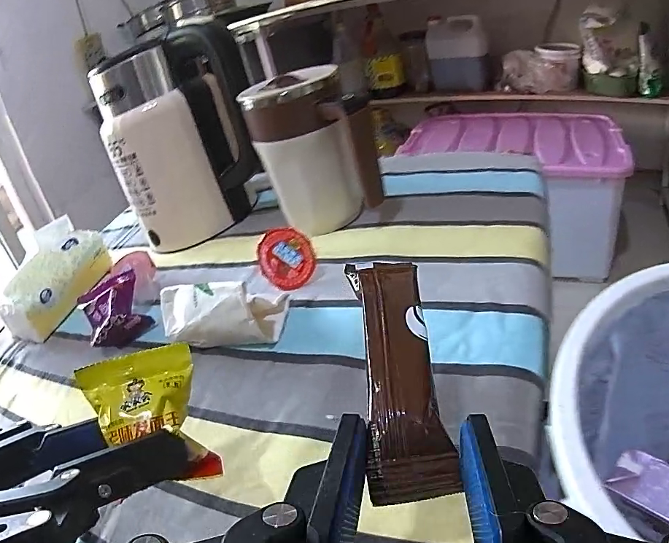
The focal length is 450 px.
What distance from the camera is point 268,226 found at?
44.9cm

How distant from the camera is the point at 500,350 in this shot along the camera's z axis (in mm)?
235

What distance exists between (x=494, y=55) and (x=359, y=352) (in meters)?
1.186

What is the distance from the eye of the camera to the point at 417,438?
0.115m

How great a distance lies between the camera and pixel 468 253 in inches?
12.57

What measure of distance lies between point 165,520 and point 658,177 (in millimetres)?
1497

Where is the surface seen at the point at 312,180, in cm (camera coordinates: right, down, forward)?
(-1.9, -7.6, 37.1)

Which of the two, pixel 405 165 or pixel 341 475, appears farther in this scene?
pixel 405 165

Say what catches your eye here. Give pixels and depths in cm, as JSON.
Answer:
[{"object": "brown wrapper", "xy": [400, 366], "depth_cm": 12.9}, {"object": "shelf rack", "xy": [558, 97], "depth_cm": 98.0}]

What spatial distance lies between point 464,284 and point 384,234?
0.330 feet

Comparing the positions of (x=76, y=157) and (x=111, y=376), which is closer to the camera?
(x=111, y=376)

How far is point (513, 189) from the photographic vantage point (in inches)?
15.11

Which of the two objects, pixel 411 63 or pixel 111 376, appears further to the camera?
pixel 411 63

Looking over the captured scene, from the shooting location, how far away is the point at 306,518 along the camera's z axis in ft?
0.253

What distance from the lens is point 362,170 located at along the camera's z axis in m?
0.346

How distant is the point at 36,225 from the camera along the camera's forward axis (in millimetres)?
1279

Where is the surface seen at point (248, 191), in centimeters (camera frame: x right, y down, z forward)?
(-9.7, -9.0, 49.3)

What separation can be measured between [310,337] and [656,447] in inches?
10.96
